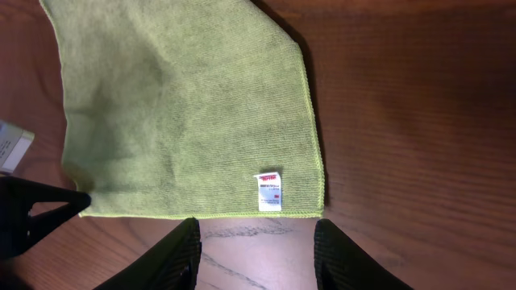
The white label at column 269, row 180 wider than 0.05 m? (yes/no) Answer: No
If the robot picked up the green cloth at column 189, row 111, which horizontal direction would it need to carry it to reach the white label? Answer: Right
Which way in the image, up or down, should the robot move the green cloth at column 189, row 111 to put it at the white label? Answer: Down
